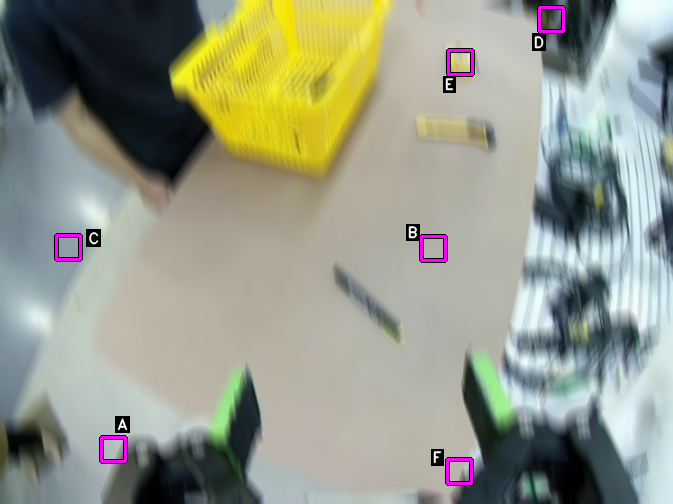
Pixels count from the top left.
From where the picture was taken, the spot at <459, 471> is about 41.3 centimetres away.
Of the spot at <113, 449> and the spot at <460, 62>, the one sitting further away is the spot at <113, 449>.
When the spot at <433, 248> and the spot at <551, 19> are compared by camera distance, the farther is the spot at <551, 19>.
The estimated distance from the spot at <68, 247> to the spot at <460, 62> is 202.5 centimetres.
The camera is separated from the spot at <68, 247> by 171.9 centimetres.
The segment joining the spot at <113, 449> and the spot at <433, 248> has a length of 148.7 centimetres.
